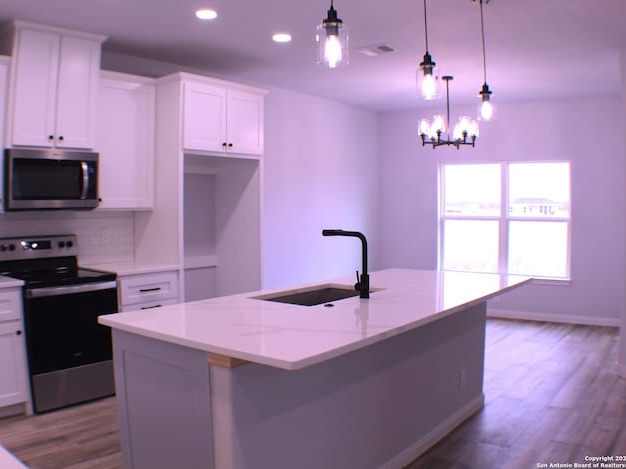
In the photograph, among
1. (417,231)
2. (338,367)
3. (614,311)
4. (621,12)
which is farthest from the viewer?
(417,231)

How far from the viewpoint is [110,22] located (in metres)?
3.69

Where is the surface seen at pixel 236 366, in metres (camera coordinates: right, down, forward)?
(-0.27, 0.46, 1.95)

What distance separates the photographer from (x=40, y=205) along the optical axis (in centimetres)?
377

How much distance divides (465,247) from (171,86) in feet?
14.5

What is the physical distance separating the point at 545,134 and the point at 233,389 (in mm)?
5720

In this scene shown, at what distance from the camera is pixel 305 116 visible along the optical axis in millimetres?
6156

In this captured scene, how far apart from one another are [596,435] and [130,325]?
275 cm

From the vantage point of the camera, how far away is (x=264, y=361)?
174 cm

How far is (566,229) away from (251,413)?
18.3ft

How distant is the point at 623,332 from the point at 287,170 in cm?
341

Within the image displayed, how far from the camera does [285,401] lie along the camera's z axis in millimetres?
2205

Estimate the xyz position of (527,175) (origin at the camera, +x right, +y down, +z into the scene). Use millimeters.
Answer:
(2592, -715, 6805)

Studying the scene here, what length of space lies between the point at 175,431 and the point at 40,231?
2.50 m

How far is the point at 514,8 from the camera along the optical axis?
3.46 meters

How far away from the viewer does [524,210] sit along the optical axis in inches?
270

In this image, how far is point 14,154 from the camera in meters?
3.61

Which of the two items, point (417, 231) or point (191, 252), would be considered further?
point (417, 231)

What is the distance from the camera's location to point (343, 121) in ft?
22.3

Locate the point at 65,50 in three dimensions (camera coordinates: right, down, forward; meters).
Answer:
(-1.68, -1.25, 3.81)

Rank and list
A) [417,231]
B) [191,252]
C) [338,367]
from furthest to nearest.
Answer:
[417,231], [191,252], [338,367]

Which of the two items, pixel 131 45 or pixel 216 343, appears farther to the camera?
pixel 131 45

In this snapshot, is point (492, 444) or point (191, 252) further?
point (191, 252)
